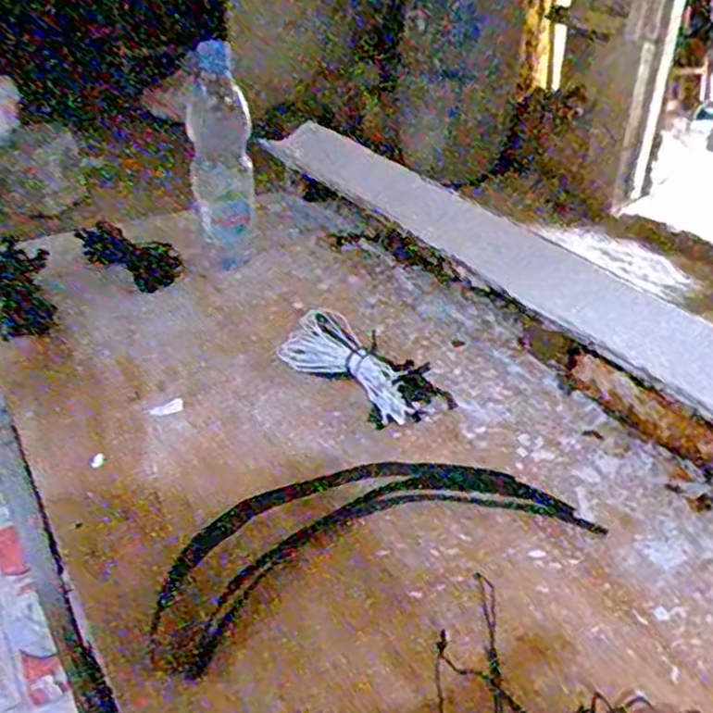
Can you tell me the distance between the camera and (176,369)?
0.67 metres

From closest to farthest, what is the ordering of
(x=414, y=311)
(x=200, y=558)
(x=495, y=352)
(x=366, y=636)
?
(x=366, y=636), (x=200, y=558), (x=495, y=352), (x=414, y=311)

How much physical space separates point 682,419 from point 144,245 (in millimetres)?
604

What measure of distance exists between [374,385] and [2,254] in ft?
1.40

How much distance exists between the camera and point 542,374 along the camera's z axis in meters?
0.69

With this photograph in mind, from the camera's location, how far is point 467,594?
0.49 meters

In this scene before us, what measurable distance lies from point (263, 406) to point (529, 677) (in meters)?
0.31

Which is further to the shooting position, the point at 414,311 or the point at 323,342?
the point at 414,311

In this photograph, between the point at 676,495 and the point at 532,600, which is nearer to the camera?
the point at 532,600

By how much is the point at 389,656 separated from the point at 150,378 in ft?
1.08

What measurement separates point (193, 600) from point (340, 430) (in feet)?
0.61

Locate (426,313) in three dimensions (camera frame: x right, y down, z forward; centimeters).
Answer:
(7.7, -4.7, 80.3)

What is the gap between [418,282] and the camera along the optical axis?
2.726ft

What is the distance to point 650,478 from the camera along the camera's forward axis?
583 mm

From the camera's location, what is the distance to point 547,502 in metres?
0.55

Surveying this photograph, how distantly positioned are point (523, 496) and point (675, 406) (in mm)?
147

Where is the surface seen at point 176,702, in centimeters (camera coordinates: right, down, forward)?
(-10.8, 20.7, 43.8)

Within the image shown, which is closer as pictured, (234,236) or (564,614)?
(564,614)

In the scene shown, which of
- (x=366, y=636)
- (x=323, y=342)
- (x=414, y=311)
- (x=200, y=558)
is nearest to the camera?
(x=366, y=636)

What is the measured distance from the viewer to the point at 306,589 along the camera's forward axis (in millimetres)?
488

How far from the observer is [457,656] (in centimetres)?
45.0

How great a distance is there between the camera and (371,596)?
487mm

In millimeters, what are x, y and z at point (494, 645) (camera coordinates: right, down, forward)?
(86, 180, 455)
